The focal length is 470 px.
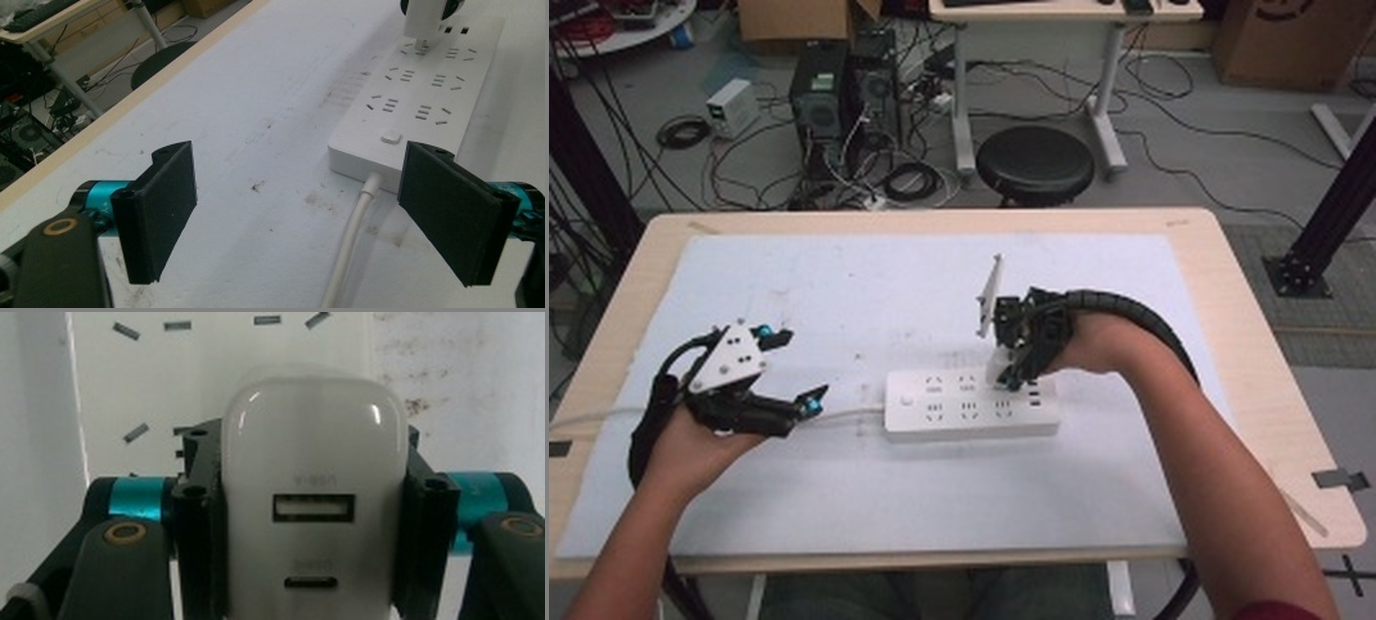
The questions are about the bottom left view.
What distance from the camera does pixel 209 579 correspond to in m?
0.088

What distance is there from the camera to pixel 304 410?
0.087 meters

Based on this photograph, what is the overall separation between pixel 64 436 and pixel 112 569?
0.107 meters

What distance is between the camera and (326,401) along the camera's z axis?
8.7 centimetres

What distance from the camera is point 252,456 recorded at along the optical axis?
8.9 cm

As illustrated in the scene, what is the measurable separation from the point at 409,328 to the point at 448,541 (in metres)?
0.103

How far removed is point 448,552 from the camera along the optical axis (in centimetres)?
8.9

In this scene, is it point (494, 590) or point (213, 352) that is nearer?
point (494, 590)

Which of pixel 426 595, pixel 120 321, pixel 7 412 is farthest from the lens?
pixel 7 412

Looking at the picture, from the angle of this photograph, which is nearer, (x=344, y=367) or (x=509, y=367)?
(x=344, y=367)

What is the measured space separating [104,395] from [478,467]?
13.1 centimetres

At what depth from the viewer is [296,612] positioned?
97 millimetres

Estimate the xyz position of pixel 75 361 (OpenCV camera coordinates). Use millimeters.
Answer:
(-55, -29, 131)

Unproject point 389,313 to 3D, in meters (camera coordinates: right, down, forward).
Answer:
(0.041, -0.053, 0.167)

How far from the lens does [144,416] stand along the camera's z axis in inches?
5.24

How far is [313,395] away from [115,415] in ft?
0.226

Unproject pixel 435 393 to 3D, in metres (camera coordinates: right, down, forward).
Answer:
(0.058, -0.026, 0.171)

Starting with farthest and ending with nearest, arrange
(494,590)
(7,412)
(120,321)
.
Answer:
(7,412)
(120,321)
(494,590)

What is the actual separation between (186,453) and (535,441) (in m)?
0.129

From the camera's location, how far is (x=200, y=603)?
0.090 m

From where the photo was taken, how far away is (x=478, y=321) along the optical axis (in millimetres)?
170

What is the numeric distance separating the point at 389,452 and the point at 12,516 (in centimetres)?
13.4

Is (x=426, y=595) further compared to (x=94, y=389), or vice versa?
(x=94, y=389)
